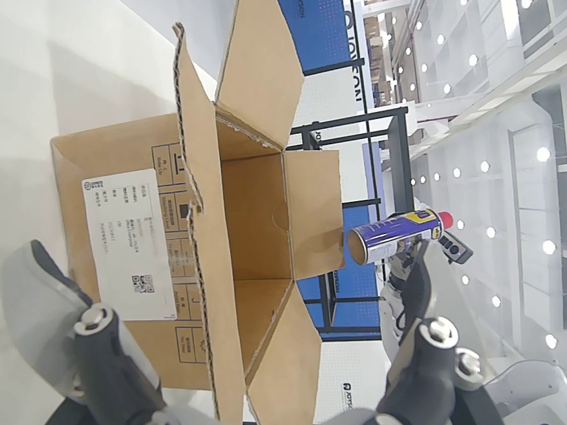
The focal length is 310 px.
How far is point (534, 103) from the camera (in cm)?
400.4
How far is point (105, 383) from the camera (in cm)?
7.1
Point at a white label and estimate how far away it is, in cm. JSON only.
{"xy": [123, 207], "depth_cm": 26.3}
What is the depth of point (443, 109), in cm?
458.2
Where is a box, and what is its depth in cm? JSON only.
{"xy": [194, 226], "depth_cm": 11.7}
